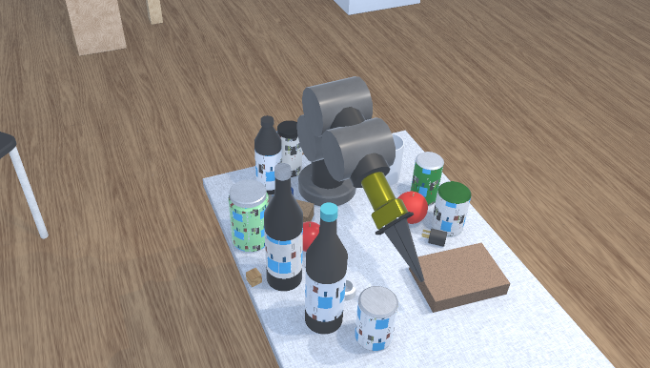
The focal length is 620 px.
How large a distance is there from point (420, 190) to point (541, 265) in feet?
3.565

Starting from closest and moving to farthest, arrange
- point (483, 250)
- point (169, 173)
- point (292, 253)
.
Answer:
1. point (292, 253)
2. point (483, 250)
3. point (169, 173)

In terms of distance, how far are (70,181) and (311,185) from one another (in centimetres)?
152.9

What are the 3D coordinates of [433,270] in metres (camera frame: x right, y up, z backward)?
(0.226, -0.180, -1.300)

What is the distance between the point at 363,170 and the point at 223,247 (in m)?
1.233

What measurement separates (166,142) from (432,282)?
1.867m

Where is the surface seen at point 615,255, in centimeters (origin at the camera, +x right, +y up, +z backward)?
(111.0, -27.5, -238.6)

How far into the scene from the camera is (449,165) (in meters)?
2.772

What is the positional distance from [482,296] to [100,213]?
1711 millimetres

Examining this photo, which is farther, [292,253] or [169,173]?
[169,173]

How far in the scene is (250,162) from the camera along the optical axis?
2.743 metres

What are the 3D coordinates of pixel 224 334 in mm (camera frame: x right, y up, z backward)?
(-334, -499, -2057)

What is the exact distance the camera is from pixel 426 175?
4.712ft

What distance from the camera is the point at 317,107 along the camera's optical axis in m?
1.293

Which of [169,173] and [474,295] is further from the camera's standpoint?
[169,173]

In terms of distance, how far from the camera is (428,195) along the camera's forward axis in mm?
1476

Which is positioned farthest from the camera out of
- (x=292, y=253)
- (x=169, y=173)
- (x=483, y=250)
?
(x=169, y=173)

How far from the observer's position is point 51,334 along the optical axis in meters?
2.033

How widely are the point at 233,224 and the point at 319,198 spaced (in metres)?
0.238

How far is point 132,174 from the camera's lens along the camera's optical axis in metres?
2.653

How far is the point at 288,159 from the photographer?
59.91 inches

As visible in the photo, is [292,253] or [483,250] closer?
[292,253]

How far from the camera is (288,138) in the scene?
1.486 meters
